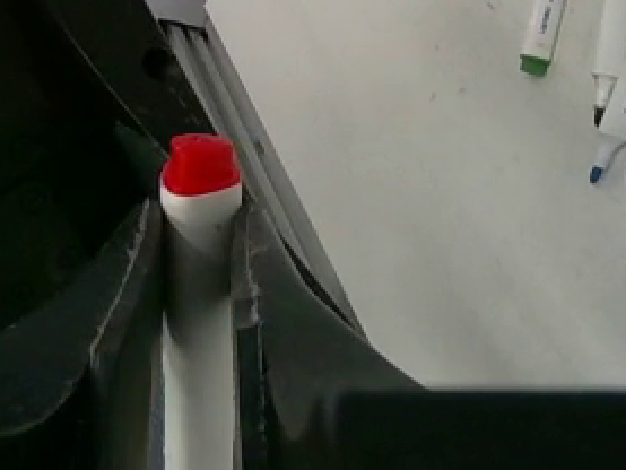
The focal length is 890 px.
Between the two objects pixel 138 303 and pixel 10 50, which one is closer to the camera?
pixel 138 303

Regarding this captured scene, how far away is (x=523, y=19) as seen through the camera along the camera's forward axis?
41.5cm

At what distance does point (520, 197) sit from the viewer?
1.326ft

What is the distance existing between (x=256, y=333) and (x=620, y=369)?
0.288 meters

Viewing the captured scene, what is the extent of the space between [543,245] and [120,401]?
12.73 inches

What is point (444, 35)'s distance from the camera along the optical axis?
18.24 inches

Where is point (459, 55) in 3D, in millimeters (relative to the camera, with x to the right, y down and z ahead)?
(75, -92, 451)

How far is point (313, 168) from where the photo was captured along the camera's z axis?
556 mm

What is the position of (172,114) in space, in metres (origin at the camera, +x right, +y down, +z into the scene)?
(-0.031, -0.026, 0.190)

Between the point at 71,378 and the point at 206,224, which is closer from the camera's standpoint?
the point at 71,378

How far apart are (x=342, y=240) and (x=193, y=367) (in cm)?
36.8

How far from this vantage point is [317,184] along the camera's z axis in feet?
1.799

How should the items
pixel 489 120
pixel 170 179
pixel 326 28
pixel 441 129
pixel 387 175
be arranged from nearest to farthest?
pixel 170 179 < pixel 489 120 < pixel 441 129 < pixel 387 175 < pixel 326 28

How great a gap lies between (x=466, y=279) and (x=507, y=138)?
0.068 metres

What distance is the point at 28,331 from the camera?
0.304ft

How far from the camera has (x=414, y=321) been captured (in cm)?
45.6

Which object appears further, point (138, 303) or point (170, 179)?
point (170, 179)

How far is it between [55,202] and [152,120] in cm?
3.5

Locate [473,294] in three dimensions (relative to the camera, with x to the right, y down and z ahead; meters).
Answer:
(0.073, 0.027, 0.423)

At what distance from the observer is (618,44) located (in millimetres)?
358

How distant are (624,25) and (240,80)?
348mm

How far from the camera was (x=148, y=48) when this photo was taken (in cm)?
19.2

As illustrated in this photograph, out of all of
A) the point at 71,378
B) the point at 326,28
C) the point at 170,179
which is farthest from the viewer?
the point at 326,28
